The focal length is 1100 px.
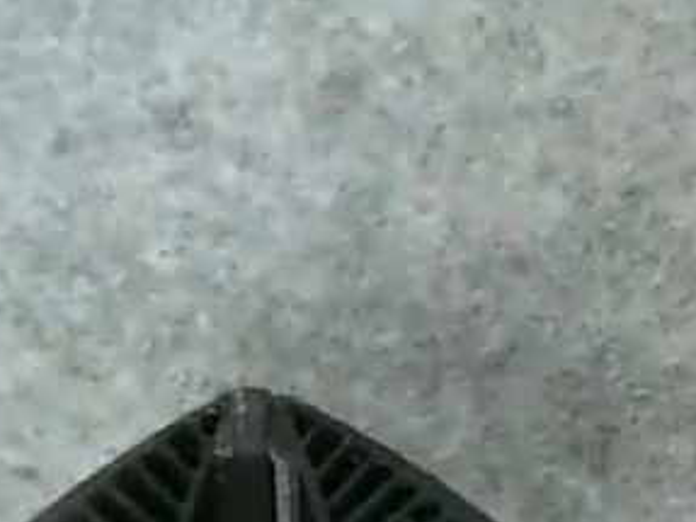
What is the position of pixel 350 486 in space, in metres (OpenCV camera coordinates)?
(0.000, 0.021, 0.105)

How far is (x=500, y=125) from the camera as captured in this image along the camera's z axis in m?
0.116

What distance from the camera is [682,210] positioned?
0.121 m

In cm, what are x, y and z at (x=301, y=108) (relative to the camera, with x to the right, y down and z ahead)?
(-0.5, -1.6, 11.3)

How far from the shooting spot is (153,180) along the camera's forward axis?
0.374 ft

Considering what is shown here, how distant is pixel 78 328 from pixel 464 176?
0.044m

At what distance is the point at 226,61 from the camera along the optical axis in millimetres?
111

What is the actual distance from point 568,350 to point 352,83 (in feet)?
0.127

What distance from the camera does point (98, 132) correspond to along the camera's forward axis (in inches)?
4.41

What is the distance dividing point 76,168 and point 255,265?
21 millimetres

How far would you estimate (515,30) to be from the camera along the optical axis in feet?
0.371

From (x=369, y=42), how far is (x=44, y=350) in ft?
0.156

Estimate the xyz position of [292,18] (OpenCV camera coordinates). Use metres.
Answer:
(-0.006, -0.024, 0.111)

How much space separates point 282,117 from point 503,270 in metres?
0.029

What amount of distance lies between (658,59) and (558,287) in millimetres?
26

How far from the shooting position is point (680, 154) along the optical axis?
119 millimetres

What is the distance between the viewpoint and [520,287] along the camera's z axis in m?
0.121

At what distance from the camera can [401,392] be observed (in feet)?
0.406

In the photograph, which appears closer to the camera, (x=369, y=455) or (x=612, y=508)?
(x=369, y=455)
